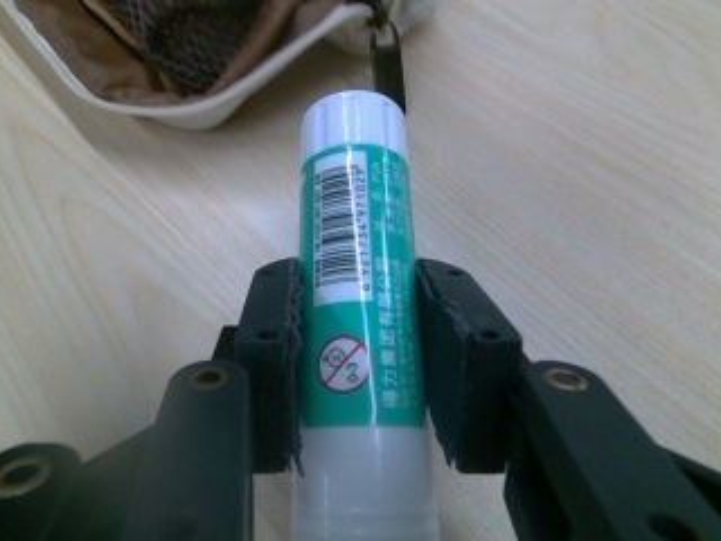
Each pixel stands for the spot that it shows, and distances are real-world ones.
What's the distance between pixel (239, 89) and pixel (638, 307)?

approximately 0.12 m

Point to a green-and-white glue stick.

(359, 271)

